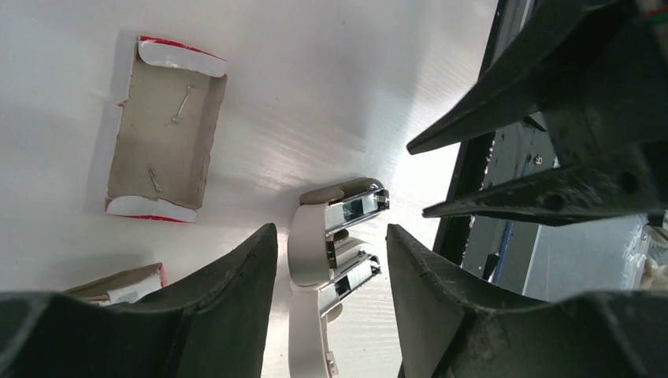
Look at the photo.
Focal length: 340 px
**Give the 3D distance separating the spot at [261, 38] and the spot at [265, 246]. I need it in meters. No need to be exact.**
0.12

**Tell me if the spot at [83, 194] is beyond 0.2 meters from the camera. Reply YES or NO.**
NO.

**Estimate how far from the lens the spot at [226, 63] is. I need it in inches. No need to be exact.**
6

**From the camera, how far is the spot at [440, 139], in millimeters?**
195

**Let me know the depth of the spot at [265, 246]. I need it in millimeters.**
120

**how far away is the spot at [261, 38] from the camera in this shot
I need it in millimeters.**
177

